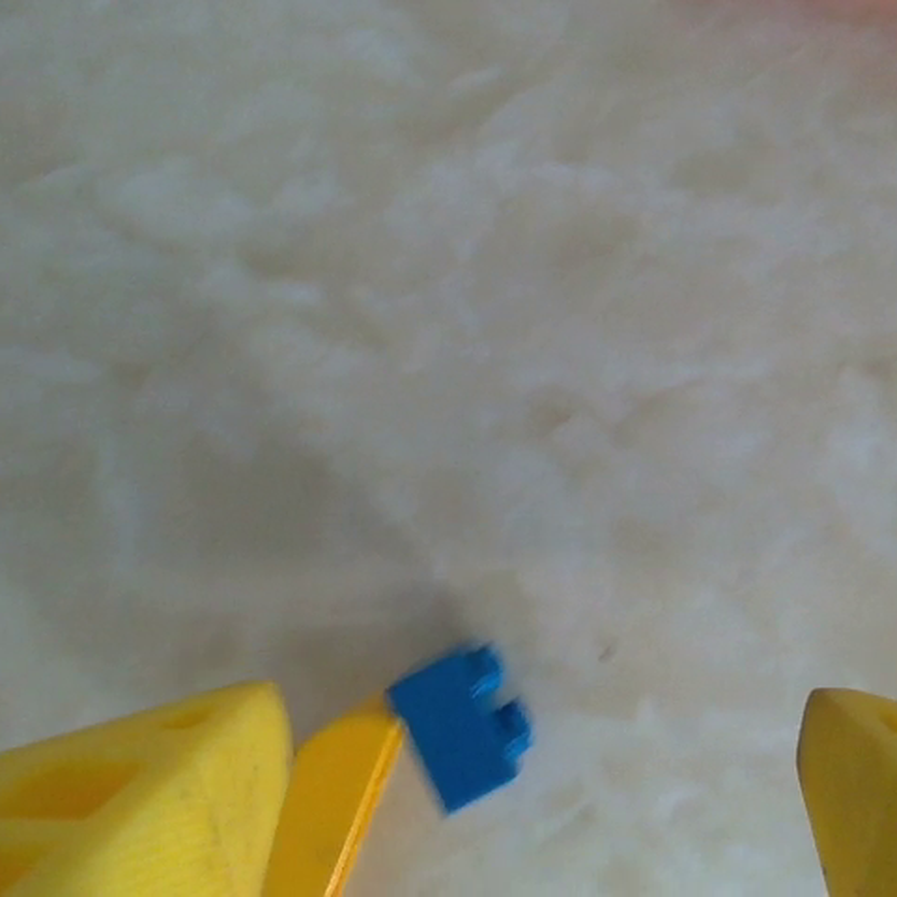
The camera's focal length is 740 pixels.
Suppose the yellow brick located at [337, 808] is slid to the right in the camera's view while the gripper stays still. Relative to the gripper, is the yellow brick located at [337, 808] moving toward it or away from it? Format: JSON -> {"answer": "toward it"}
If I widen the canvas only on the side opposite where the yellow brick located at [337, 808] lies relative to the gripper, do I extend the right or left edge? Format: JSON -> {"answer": "right"}
